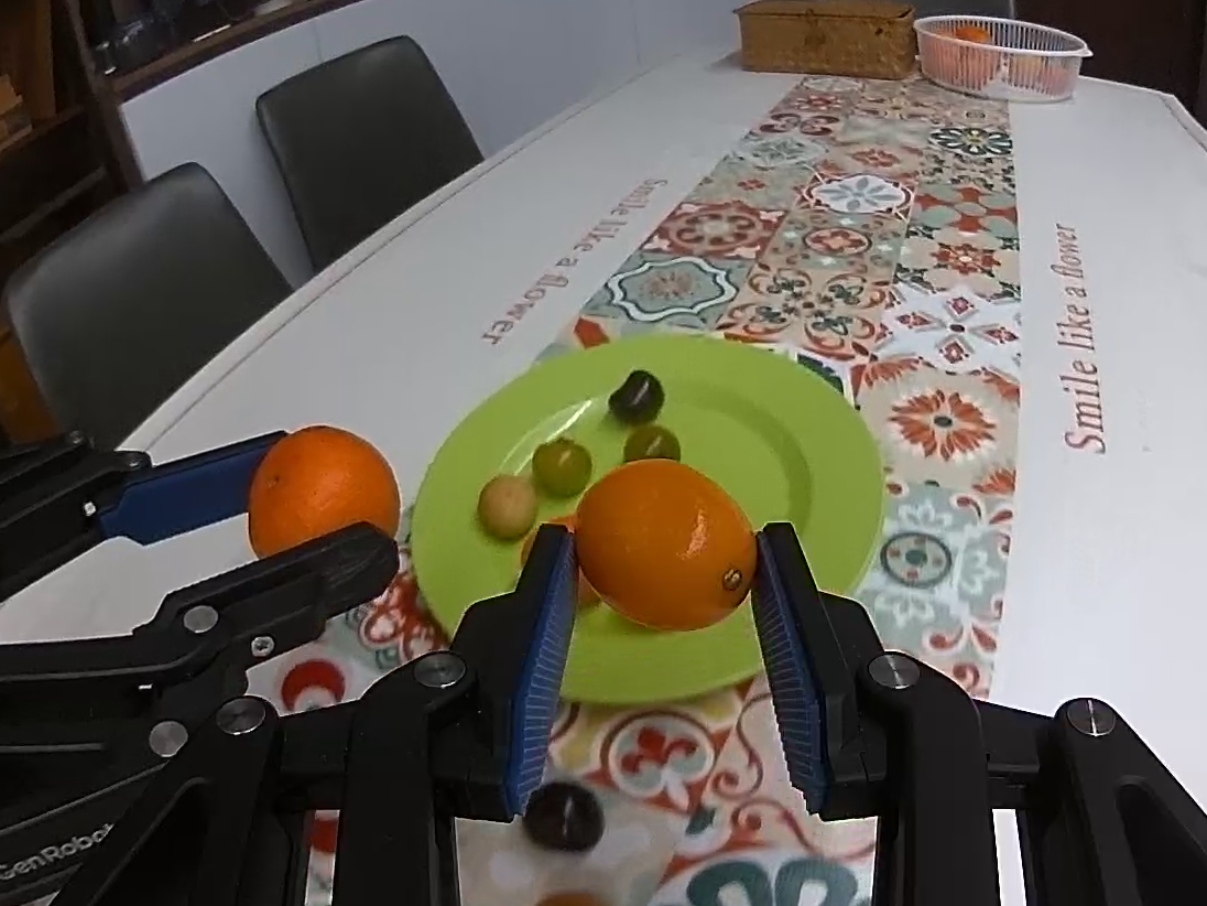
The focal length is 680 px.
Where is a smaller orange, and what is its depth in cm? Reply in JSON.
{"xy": [666, 549], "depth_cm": 11.0}
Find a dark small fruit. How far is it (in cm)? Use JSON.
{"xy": [562, 816], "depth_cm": 18.7}
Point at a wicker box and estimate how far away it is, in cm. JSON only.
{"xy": [826, 36], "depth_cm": 88.9}
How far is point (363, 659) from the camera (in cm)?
26.5
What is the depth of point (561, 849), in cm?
18.4
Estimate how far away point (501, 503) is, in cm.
29.9
